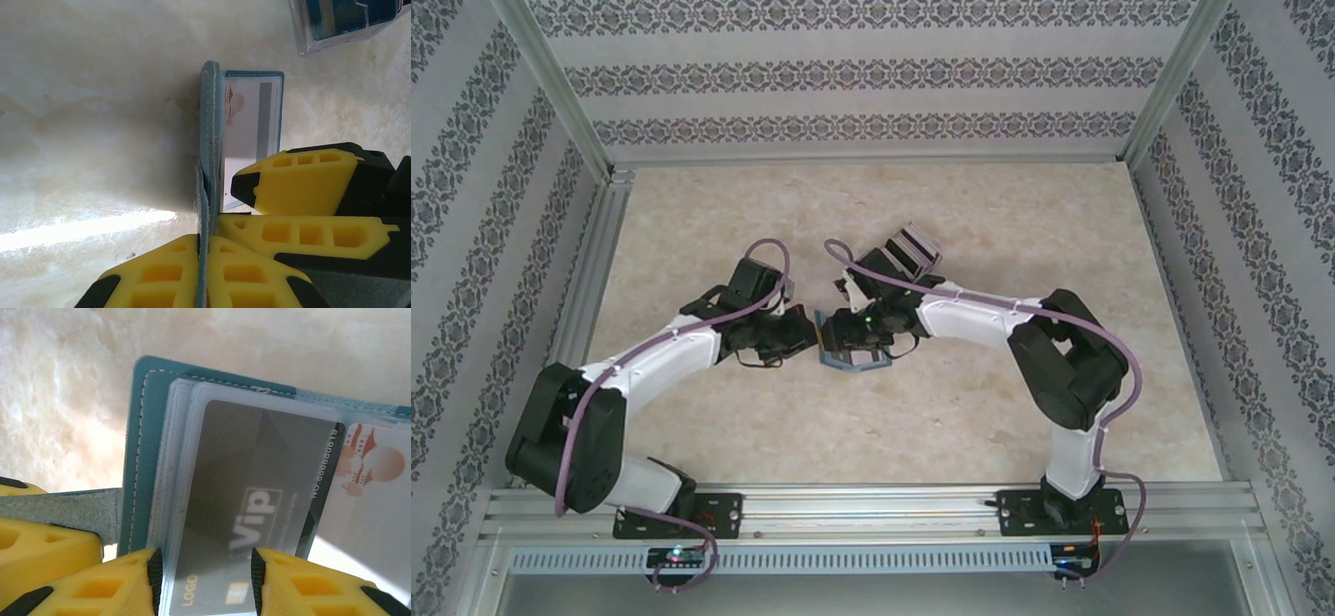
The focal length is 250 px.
Question: Tell me the distance between the point at x=86, y=578 and the teal stitched leather card holder near x=138, y=436. I need it in meters.
Answer: about 0.042 m

Question: Is the teal stitched leather card holder near x=138, y=436 in excess of 0.18 m from the lens?
Answer: no

Question: Guess how far the point at x=155, y=334 is from the lens. I need it in meters.
Answer: about 0.156 m

Question: How far is the point at x=202, y=599 from me, looking through this camera? I need it in meters.
Answer: about 0.099 m

Question: What depth would a depth sensor at the camera report for the point at x=221, y=578? I need it in meters.
Answer: about 0.100 m

